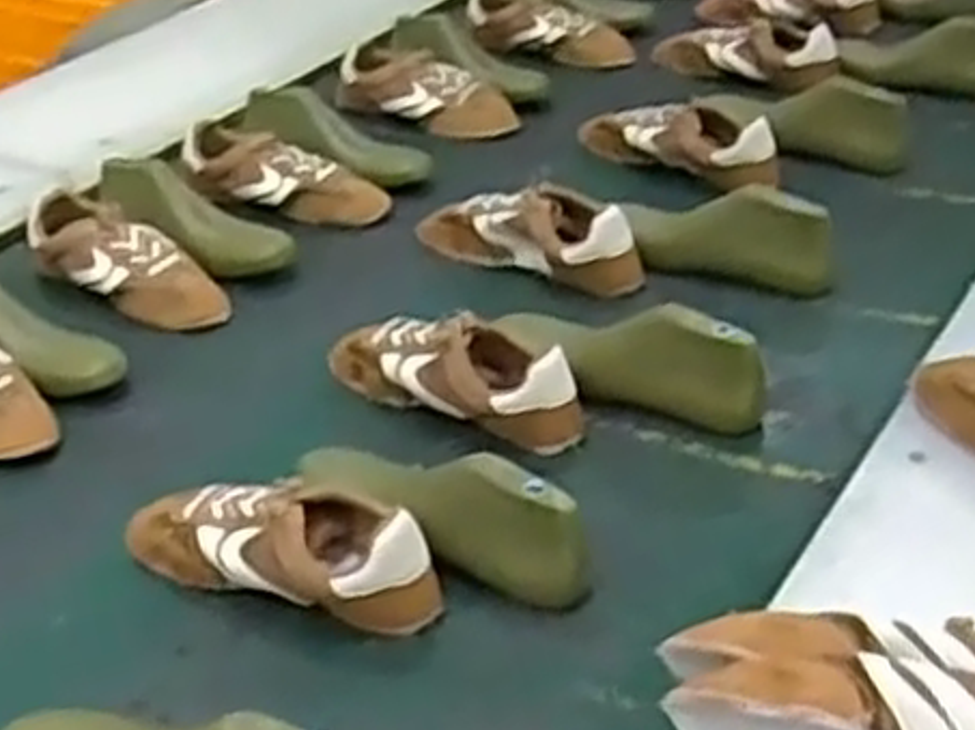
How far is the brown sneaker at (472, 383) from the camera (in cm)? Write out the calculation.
Edge pixels: (331, 347), (584, 432)
True size across the line of sight ≈ 20.5 cm
Size in pixels = √((584 − 331)² + (432 − 347)²) = 267 px
Focal length ≈ 1500 px
Depth = focal length × true size / size in pixels = 1500 × 20.5 / 267 = 115.2 cm
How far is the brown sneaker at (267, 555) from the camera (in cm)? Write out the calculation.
Edge pixels: (127, 522), (442, 603)
True size across the line of sight ≈ 21.3 cm
Size in pixels = √((442 − 127)² + (603 − 522)²) = 325 px
Depth = focal length × true size / size in pixels = 1500 × 21.3 / 325 = 98.3 cm
